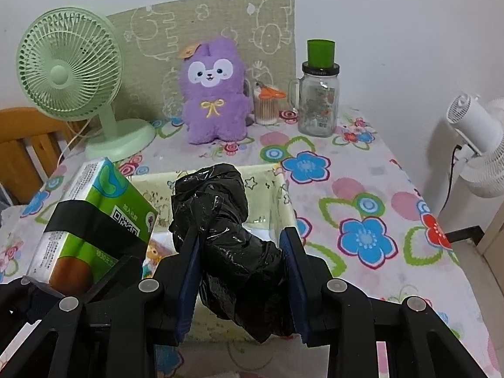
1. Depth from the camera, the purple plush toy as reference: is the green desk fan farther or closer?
closer
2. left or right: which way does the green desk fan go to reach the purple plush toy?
right
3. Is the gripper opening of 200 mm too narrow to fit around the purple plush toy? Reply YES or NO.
NO
